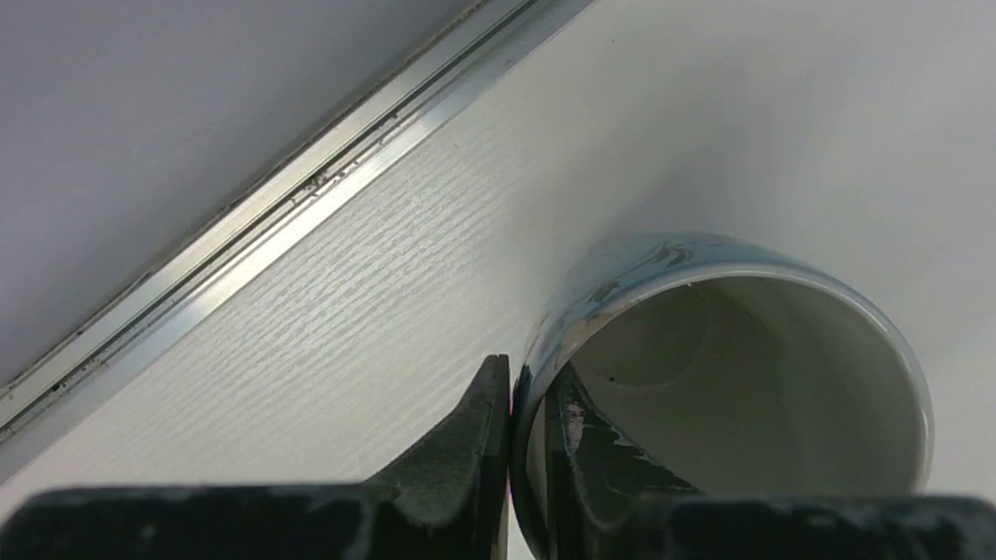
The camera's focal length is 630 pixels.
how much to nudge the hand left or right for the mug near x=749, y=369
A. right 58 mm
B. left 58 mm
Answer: A
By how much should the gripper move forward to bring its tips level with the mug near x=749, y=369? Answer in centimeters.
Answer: 0.9 cm
